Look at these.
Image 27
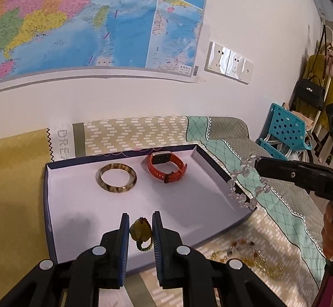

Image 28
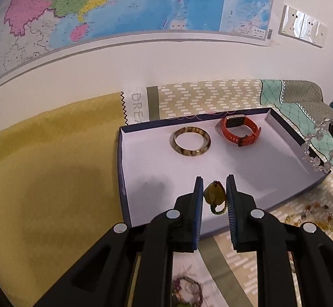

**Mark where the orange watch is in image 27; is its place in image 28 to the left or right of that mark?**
Right

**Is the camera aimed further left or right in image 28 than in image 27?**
Left

